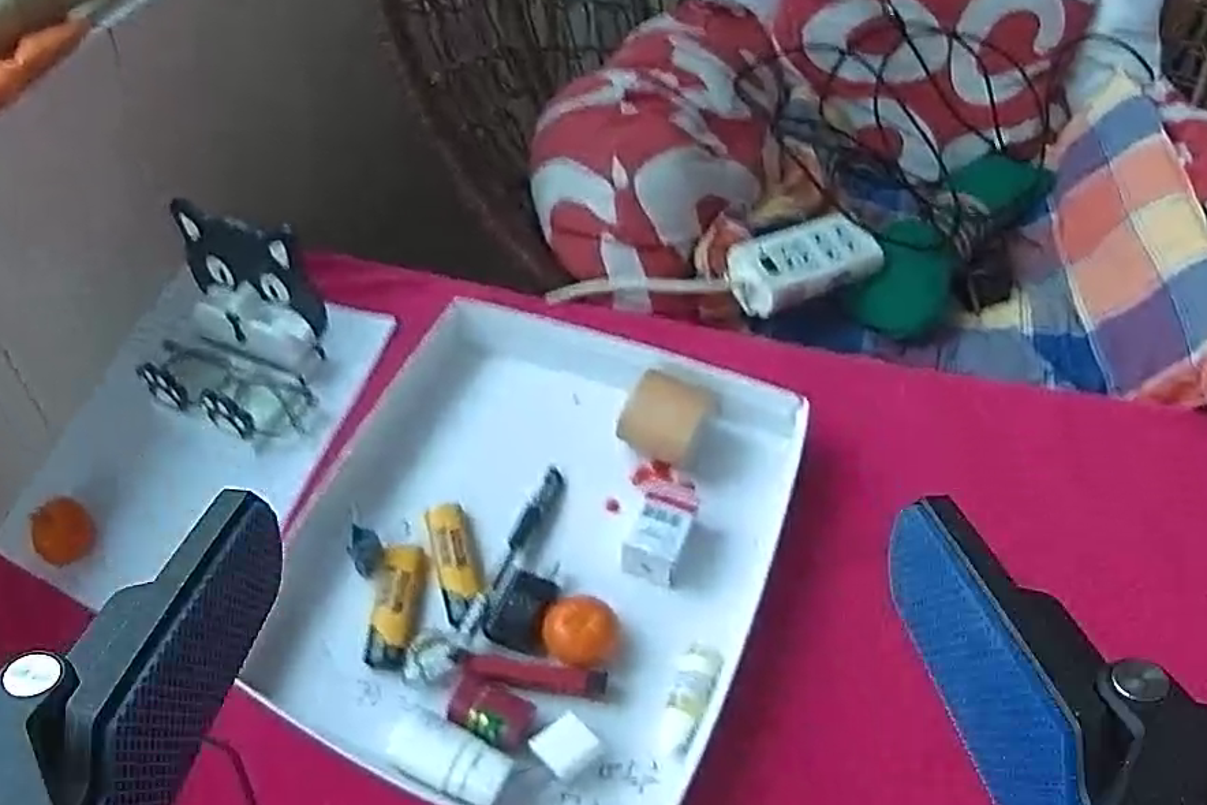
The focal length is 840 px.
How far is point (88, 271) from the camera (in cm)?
53.9
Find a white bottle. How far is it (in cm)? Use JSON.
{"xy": [447, 763], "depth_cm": 36.0}
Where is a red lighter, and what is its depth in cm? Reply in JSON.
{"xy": [529, 677], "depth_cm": 41.2}
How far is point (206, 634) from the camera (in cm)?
8.7
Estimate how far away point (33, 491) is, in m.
0.496
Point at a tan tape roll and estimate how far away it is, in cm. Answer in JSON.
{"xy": [668, 414], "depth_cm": 50.2}
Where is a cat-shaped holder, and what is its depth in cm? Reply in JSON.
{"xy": [249, 284], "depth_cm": 56.2}
